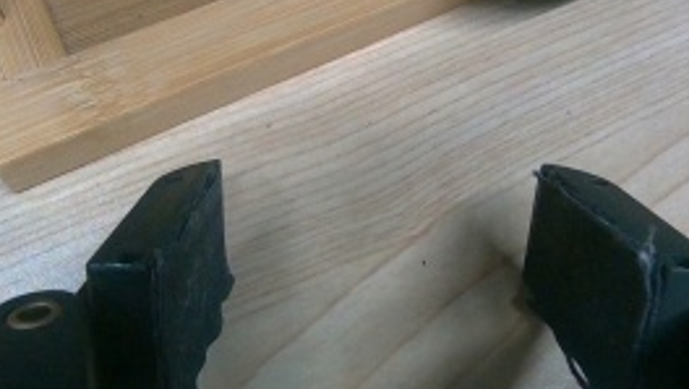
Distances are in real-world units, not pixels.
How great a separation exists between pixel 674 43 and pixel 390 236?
0.088 meters

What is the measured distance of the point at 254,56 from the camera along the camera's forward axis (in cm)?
11.9

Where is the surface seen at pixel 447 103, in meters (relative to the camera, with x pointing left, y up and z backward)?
(-0.023, 0.020, -0.127)

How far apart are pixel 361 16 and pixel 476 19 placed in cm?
3.2

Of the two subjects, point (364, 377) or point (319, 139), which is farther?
point (319, 139)

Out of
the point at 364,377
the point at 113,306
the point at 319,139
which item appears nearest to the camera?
the point at 113,306

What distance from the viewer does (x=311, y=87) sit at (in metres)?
0.128

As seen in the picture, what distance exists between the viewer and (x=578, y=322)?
0.080 metres

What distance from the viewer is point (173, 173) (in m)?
0.088

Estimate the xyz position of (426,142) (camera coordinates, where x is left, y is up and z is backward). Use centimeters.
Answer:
(-1.8, 1.1, -12.2)

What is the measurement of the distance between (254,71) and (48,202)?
0.163 feet

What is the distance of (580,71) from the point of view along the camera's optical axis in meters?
0.133

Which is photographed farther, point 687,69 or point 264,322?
point 687,69

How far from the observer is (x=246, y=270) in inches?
4.21

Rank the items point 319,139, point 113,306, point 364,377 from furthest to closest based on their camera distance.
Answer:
point 319,139 > point 364,377 > point 113,306

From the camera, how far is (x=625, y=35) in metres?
0.139

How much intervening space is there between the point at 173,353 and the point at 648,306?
5.7cm

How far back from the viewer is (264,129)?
12.2 centimetres

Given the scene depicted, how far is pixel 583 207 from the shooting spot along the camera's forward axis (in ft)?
0.258

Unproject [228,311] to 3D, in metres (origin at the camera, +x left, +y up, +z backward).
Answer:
(0.021, -0.021, -0.103)

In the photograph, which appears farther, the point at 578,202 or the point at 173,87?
the point at 173,87

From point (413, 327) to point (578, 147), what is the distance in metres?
0.055

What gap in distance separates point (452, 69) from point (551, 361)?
0.067m
